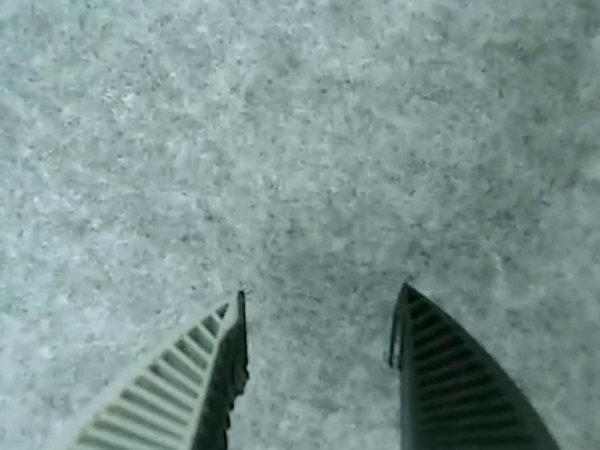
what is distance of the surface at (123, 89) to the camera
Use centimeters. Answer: Around 13.2 cm
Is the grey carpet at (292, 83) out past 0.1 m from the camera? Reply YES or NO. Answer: YES
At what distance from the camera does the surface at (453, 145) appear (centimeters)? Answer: Around 13.3 cm
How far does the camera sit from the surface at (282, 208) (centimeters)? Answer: Around 13.4 cm
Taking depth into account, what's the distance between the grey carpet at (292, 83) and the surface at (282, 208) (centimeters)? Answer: Around 2.9 cm
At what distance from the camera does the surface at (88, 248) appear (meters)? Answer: Around 0.135 m
